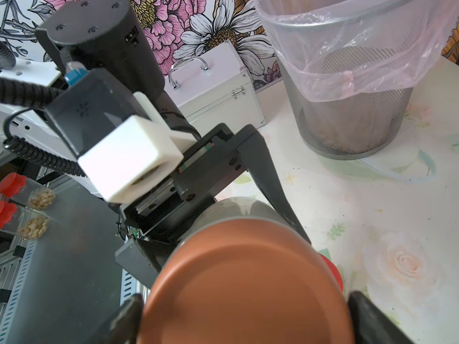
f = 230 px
Distance of the brown lid located at (245, 304) from the gripper fingertips? 0.022 metres
